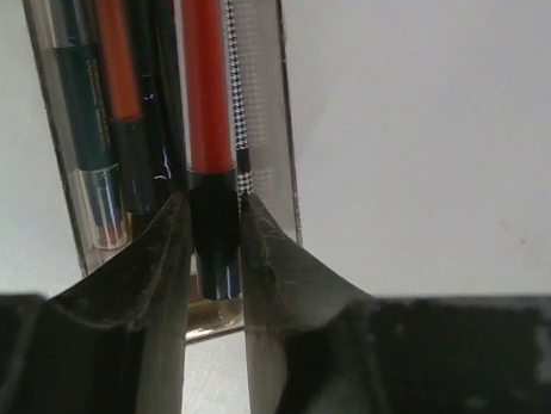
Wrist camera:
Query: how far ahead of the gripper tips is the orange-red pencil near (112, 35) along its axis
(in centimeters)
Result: About 7.0 cm.
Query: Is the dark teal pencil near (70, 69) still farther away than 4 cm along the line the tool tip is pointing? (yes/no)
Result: yes
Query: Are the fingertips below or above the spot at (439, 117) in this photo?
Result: The fingertips appear below the spot at (439, 117) in the photo.
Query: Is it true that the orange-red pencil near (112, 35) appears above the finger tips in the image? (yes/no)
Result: Yes.
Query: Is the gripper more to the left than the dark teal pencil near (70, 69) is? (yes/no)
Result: no
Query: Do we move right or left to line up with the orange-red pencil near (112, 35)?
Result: It's left for the orange-red pencil near (112, 35).
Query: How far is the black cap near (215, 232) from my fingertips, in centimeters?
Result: 1.3 cm in a straight line.
